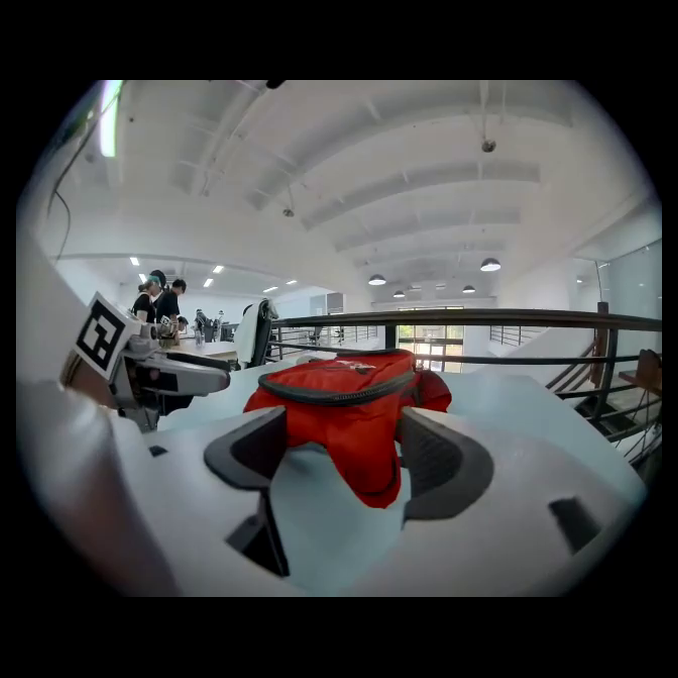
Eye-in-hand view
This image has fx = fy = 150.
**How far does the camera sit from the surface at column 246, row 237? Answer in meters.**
2.66

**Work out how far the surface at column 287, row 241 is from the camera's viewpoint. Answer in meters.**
3.56

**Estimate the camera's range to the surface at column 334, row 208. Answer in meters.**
3.06

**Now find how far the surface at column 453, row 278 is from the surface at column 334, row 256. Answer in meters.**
4.95

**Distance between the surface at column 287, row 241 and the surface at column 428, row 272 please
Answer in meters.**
5.43

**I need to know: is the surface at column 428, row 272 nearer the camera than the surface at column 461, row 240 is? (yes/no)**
No.

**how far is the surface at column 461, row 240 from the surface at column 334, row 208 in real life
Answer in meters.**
3.81

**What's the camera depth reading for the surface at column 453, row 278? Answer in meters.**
5.33

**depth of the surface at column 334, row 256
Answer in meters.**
5.08

